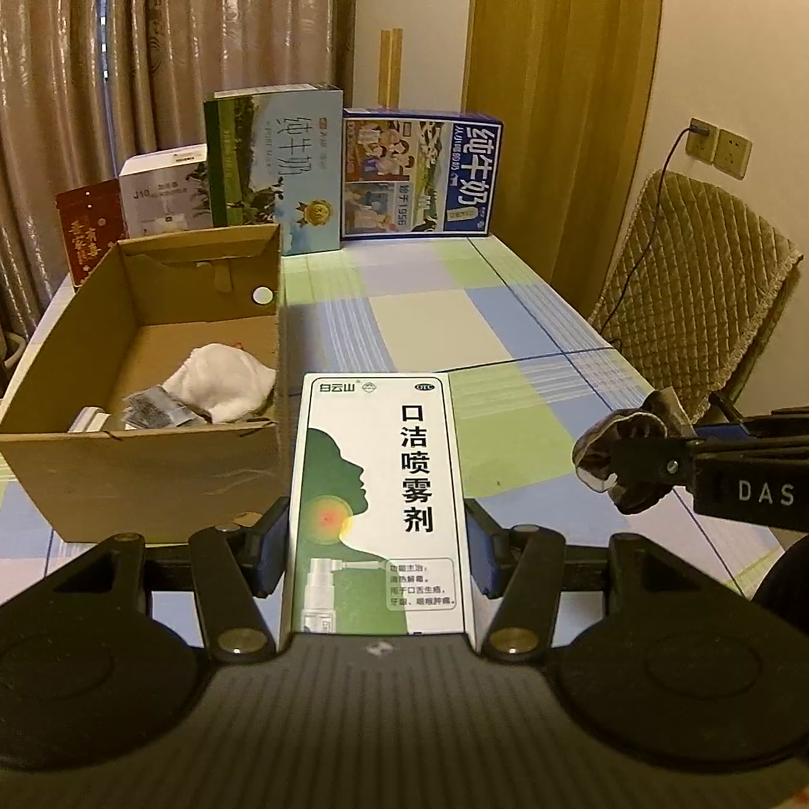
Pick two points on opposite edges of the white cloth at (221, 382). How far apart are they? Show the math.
Real span ≈ 8.8 cm
Opposite edges: (186, 360), (261, 407)
Apparent span = √((261 - 186)² + (407 - 360)²) = 89 px
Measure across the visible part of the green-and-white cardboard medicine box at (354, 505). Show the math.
Real span ≈ 5.3 cm
Opposite edges: (290, 503), (462, 509)
Apparent span = √((462 - 290)² + (509 - 503)²) = 172 px
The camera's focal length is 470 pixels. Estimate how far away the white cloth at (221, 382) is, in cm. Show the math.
Distance = focal length · real span / apparent span = 470 · 8.8 / 89 = 46.5 cm
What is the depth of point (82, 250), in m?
0.592
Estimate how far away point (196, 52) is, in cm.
111.6
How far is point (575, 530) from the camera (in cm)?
36.8
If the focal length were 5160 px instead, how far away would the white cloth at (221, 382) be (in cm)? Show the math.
Distance = focal length · real span / apparent span = 5160 · 8.8 / 89 = 510.2 cm
